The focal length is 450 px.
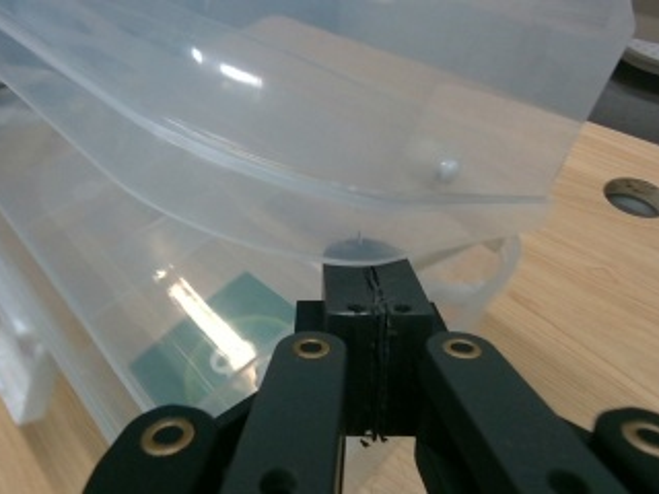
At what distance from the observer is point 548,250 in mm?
332

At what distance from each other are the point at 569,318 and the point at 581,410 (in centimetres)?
6.3

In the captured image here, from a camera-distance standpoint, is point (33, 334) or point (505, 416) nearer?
point (505, 416)

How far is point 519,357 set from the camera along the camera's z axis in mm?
275

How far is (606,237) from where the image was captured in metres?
0.338

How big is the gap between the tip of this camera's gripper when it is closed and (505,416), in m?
0.060

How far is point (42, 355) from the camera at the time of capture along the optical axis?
196 mm

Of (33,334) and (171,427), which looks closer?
(171,427)

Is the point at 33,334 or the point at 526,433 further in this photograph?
the point at 33,334

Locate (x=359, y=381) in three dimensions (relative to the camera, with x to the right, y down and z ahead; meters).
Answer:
(0.005, 0.025, 0.083)

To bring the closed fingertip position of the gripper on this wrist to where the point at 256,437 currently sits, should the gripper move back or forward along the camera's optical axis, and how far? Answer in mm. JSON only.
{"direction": "back", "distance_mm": 60}

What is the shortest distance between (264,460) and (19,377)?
217mm

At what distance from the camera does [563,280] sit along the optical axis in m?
0.312

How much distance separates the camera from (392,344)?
82mm

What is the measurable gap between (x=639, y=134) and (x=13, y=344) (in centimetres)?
167.6

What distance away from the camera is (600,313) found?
0.961ft

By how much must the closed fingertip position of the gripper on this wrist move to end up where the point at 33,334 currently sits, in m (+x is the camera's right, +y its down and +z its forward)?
(-0.134, 0.031, 0.076)

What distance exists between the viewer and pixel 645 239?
33.5 cm

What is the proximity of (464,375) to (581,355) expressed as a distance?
252 mm

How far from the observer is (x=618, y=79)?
5.319 feet

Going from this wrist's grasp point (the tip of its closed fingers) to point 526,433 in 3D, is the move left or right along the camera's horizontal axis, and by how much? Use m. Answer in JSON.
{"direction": "right", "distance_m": 0.016}

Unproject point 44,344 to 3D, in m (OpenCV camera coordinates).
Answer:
(-0.125, 0.043, 0.193)

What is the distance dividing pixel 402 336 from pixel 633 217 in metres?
0.353

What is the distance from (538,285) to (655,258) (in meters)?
0.092

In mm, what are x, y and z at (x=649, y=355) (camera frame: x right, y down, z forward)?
(194, 66, 272)
